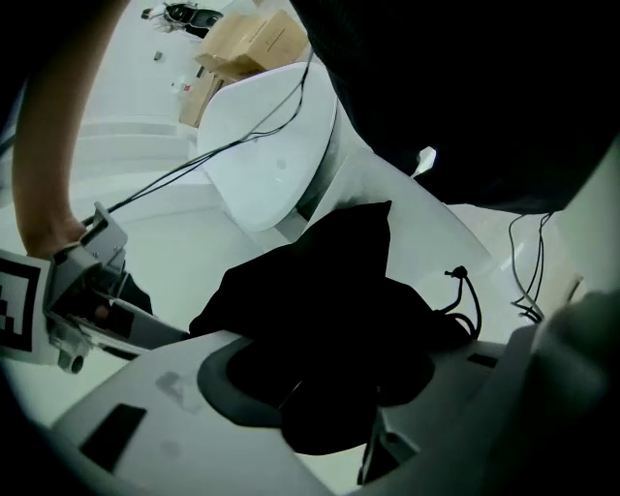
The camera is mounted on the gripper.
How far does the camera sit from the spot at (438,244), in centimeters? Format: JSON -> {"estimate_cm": 18.4}
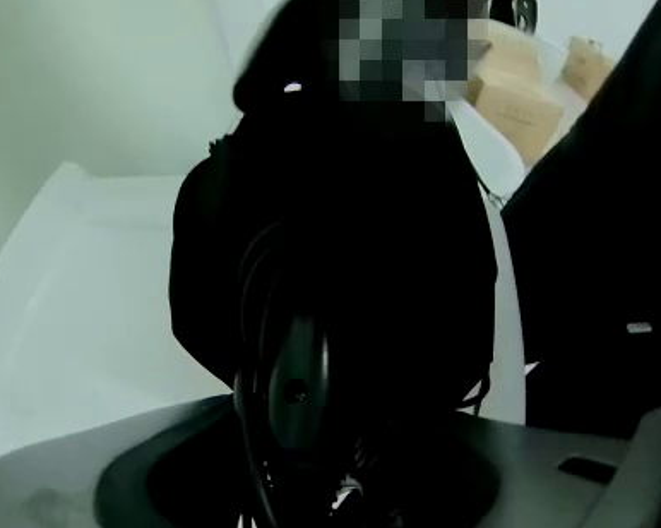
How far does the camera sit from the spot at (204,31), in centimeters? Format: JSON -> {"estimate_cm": 57.7}
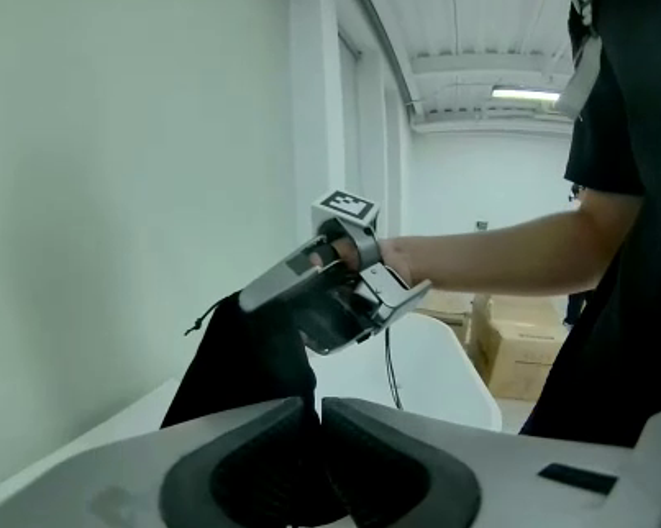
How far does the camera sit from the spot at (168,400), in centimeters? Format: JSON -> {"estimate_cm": 40.5}
